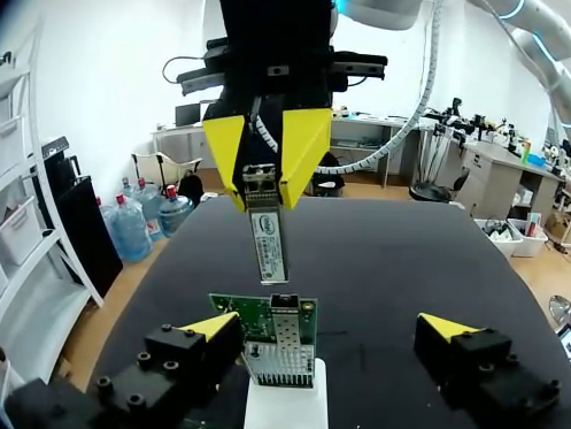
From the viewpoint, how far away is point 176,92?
8.483 feet

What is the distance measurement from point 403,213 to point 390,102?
240.1 cm

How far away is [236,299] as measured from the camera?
138 mm

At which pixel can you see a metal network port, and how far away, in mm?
(285,324), 132 mm

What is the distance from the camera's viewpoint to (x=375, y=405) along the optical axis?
0.574ft

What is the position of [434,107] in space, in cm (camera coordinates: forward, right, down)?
(221.2, 166.2, -128.8)

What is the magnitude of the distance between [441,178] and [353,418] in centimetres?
236.2

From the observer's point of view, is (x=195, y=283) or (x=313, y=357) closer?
(x=313, y=357)

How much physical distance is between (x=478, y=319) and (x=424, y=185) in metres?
1.60

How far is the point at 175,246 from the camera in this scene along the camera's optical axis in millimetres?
437

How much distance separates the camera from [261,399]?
0.19 m

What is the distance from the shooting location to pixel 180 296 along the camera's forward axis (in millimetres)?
327

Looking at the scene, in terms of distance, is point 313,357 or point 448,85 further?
point 448,85

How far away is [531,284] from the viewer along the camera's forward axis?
1.01m

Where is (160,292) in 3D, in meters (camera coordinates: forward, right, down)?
(0.331, -0.202, 0.117)

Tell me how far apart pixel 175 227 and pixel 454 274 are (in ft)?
4.94

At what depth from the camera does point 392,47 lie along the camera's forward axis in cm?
205.3

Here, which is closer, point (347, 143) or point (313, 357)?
point (313, 357)
